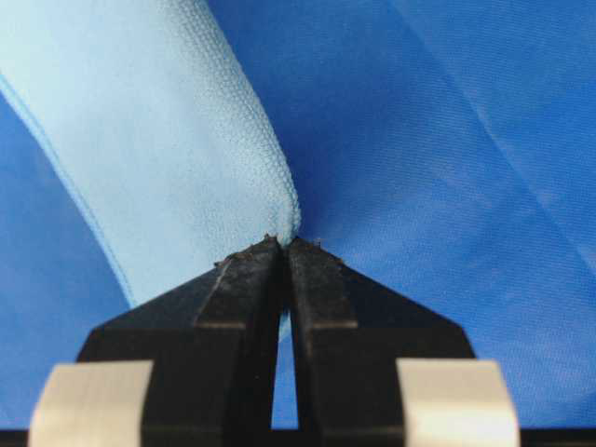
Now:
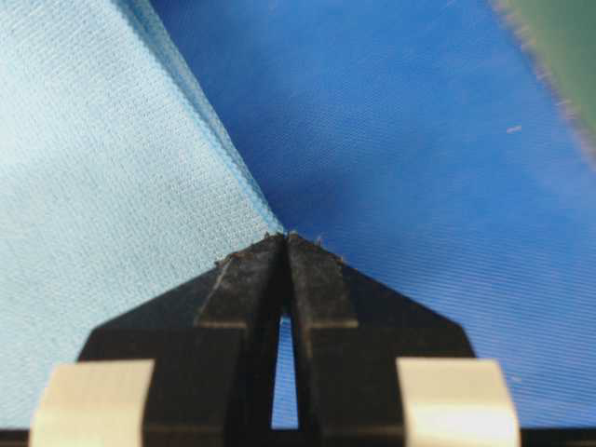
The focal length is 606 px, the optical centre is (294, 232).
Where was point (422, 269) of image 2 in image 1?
out of view
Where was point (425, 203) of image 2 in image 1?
out of view
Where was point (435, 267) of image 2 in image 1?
out of view
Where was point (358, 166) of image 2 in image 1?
out of view
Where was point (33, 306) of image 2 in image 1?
out of view
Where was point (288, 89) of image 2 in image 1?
out of view
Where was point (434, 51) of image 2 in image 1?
out of view
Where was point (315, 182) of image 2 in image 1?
out of view
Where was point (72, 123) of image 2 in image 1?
out of view
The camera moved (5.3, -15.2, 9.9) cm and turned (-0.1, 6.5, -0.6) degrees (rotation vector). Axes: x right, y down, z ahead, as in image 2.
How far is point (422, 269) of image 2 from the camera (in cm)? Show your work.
Same point in image 1: out of view, so can't triangulate
Depth ≈ 21.0 cm
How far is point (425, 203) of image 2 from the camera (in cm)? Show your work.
Same point in image 1: out of view, so can't triangulate
Depth ≈ 21.2 cm
